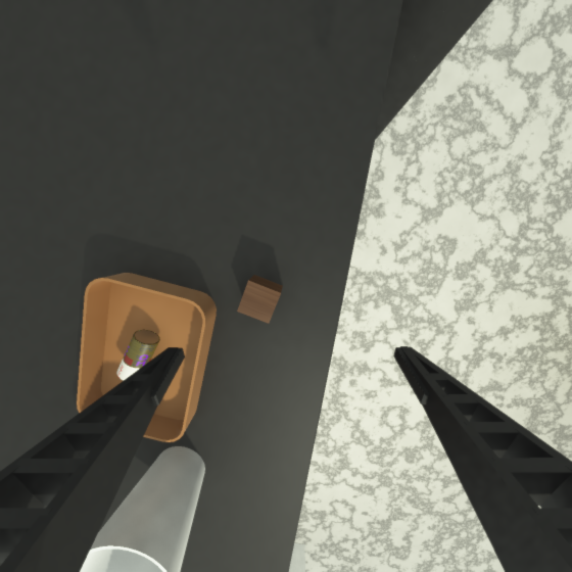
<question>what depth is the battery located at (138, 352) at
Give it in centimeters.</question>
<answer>Approximately 24.1 cm.</answer>
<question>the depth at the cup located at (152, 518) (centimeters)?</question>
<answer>That's 21.7 cm.</answer>
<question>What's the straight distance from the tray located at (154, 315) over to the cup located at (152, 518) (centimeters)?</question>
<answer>Somewhere around 18.8 cm.</answer>
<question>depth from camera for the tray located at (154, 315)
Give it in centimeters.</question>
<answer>Roughly 25.9 cm.</answer>
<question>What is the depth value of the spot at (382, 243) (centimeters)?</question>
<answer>Around 100.3 cm.</answer>
